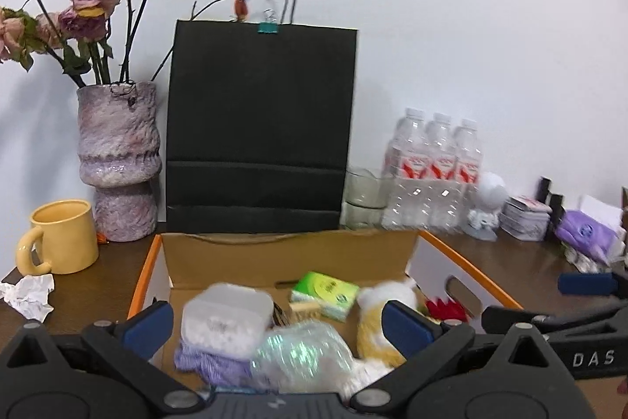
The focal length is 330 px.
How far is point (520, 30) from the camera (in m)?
0.468
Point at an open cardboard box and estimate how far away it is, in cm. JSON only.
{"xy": [293, 251], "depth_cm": 36.9}
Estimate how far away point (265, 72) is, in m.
0.401
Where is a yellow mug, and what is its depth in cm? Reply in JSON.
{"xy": [61, 238], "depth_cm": 35.0}
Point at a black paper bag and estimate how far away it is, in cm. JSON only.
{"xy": [262, 127], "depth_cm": 42.4}
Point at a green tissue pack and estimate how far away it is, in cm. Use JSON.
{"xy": [326, 290], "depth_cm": 34.8}
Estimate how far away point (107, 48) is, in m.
0.332
